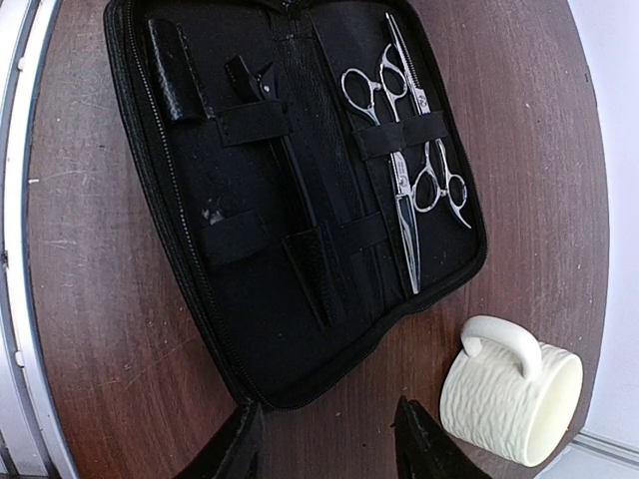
> At what distance from the camera does point 356,229 appear? Answer in cm. Return JSON.
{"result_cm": 19.4}
> Is point 507,360 less than 30 cm from the camera? Return JSON.
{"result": true}
> Which is the closer of the two, point 392,80 or point 595,126? Return JSON.
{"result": "point 392,80"}
